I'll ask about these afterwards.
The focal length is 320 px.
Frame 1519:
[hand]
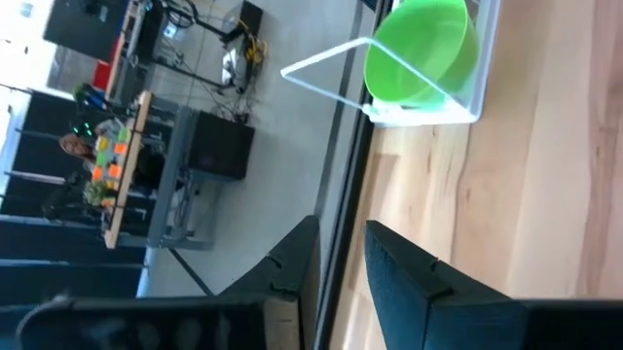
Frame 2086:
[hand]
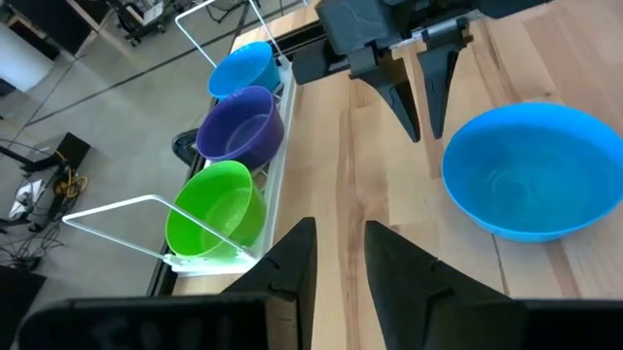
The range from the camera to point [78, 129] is three hundred seventeen centimetres.
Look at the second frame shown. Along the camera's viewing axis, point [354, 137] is thirty-nine centimetres out.
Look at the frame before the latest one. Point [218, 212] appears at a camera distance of two hundred ninety-three centimetres.
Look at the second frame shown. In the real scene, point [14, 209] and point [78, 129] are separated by one hundred four centimetres, point to point.
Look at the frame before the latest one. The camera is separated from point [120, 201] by two hundred thirty-one centimetres.
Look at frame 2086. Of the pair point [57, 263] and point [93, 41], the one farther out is point [93, 41].
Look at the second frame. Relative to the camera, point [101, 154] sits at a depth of two hundred sixty-seven centimetres.
